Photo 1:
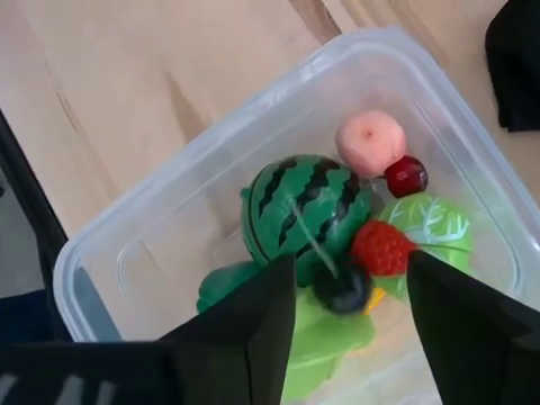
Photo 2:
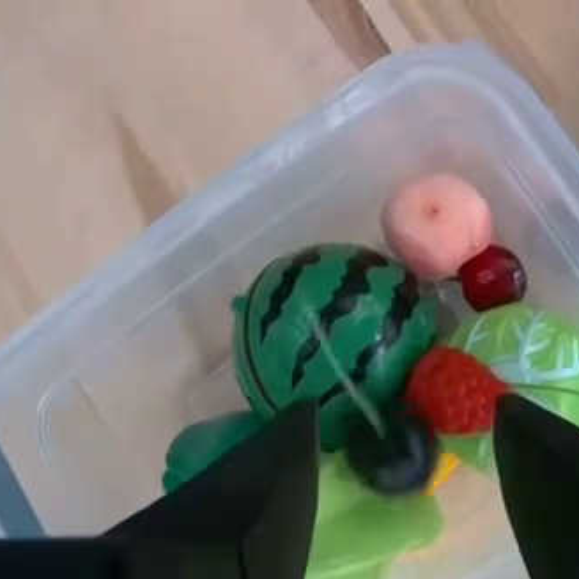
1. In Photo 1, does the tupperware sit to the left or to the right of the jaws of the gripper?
left
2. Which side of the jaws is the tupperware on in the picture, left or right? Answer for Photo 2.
left
